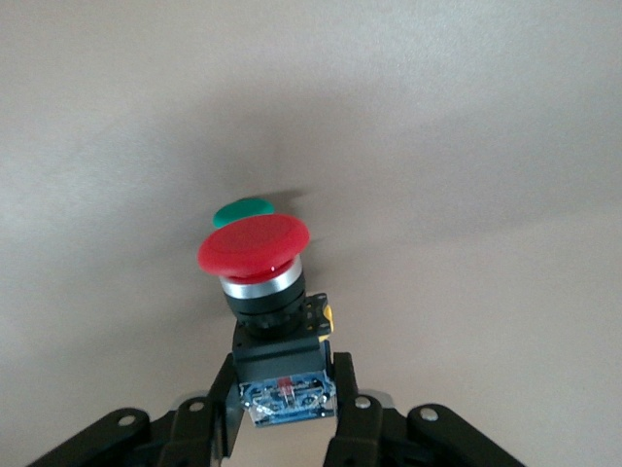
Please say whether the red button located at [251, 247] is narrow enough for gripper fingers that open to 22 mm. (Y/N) N.
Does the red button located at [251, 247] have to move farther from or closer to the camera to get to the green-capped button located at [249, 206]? farther
